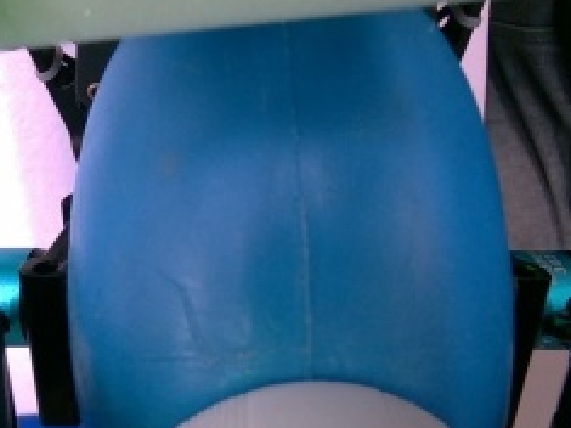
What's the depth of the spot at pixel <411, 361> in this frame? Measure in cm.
~6.7 cm
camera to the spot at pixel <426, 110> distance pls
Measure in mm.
~72 mm
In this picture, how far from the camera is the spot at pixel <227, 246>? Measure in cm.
~6.5 cm
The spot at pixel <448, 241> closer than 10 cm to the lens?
Yes
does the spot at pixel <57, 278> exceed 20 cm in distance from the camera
No
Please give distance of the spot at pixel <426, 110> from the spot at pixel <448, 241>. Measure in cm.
~1.7 cm
